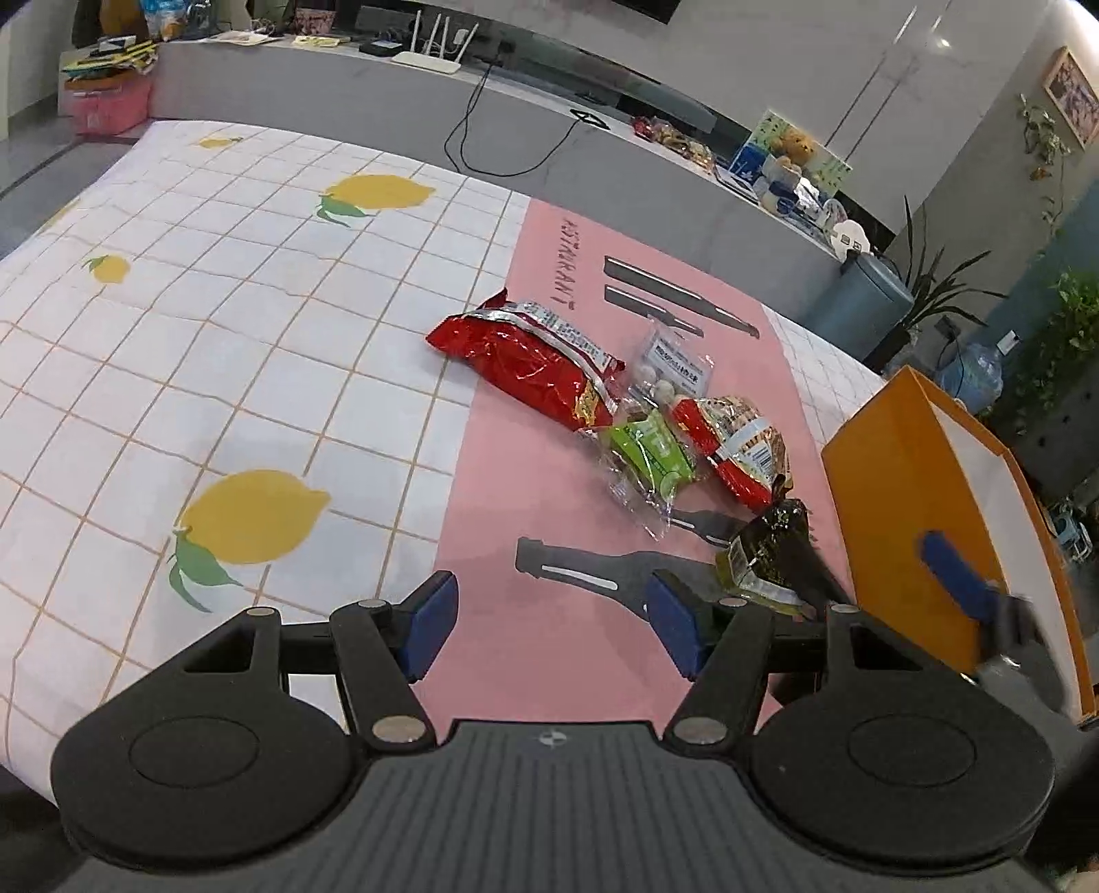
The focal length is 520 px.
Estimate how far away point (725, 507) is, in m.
0.308
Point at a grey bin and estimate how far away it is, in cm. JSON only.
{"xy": [865, 302], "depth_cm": 130.4}
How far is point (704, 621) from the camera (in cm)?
10.1
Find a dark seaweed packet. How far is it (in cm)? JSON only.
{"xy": [768, 549], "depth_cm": 25.7}
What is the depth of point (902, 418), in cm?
31.2
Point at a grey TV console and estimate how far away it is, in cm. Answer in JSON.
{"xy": [411, 103], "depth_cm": 113.2}
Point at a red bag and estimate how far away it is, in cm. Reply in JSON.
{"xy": [529, 358], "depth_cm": 28.4}
